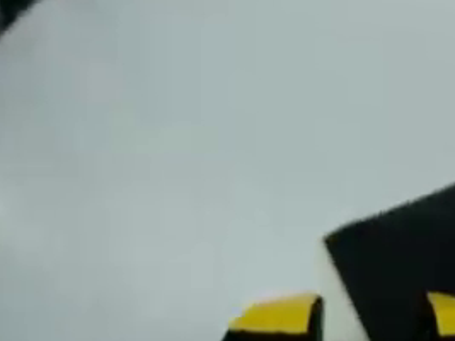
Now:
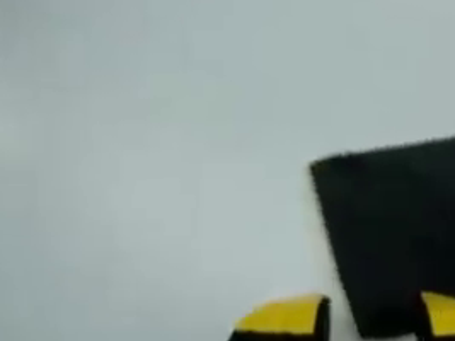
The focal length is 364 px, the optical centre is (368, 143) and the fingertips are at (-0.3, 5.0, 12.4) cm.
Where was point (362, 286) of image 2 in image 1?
[385, 334]
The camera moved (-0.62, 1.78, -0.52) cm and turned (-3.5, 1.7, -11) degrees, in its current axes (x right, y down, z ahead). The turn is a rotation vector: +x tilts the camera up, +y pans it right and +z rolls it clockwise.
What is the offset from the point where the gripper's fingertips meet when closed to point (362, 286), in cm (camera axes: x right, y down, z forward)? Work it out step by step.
Same point in image 1: (385, 334)
Lens distortion: too large to triangulate
Estimated depth: about 13.6 cm
Right of the camera: about -0.2 cm
Down from the camera: about 5.7 cm
From the fingertips = (right, down, depth) - fingertips = (-0.2, 5.7, 13.6) - (-0.3, 5.0, 12.4) = (0.1, 0.7, 1.2) cm
Between the fingers? maybe
